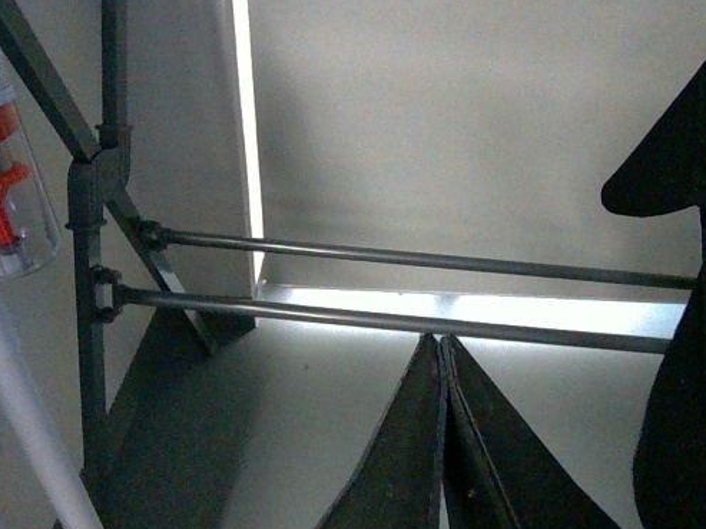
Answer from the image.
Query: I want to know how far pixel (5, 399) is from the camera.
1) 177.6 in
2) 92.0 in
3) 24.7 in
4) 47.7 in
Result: 3
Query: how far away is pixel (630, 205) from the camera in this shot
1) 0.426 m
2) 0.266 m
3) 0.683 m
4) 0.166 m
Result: 3
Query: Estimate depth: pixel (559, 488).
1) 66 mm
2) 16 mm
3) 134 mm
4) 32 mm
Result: 1
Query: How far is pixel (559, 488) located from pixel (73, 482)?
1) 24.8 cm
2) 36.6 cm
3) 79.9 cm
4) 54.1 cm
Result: 3
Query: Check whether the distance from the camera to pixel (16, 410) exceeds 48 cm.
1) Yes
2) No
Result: 1
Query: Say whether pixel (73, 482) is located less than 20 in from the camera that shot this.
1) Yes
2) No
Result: 2
